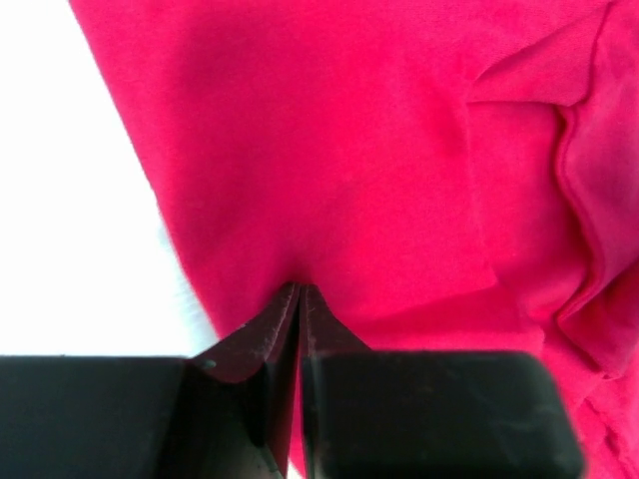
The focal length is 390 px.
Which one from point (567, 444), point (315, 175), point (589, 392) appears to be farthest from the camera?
point (589, 392)

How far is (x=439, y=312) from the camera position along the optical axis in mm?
165

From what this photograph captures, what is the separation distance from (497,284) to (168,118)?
0.15 m

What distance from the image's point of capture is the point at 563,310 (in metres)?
0.18

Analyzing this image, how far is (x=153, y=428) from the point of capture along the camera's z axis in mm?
31

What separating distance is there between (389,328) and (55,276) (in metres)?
0.12

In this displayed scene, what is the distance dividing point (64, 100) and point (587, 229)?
8.03 inches

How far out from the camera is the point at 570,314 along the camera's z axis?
18.5 centimetres

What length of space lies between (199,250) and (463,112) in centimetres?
10.9

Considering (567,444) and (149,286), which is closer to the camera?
(567,444)

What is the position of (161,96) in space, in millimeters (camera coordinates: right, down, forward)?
(-47, -45, 118)

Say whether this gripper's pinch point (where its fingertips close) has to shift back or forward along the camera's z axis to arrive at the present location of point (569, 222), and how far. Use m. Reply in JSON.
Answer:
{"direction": "forward", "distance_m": 0.023}

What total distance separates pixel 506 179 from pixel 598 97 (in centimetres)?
4.7

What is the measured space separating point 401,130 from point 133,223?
0.321ft

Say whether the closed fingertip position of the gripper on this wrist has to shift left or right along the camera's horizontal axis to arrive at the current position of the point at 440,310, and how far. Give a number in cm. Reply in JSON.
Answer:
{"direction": "right", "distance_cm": 5.9}

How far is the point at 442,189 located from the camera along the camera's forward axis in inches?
5.97

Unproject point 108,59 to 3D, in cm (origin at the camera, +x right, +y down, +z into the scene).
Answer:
(-6.0, -5.4, 11.3)

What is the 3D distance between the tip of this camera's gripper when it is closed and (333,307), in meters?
0.01

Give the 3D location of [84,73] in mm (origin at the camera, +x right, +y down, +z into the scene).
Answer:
(-67, -50, 112)

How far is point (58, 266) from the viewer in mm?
123

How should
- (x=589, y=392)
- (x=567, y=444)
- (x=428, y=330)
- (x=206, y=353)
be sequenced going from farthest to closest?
(x=589, y=392) → (x=428, y=330) → (x=206, y=353) → (x=567, y=444)

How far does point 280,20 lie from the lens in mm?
121

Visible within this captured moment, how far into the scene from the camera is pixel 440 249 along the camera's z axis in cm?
15.7

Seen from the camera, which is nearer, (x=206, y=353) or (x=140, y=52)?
(x=206, y=353)

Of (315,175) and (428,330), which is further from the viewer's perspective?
(428,330)

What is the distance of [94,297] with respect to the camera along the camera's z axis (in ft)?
0.42

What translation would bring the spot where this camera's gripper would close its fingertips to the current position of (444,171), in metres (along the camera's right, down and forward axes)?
(0.055, -0.046, 0.001)
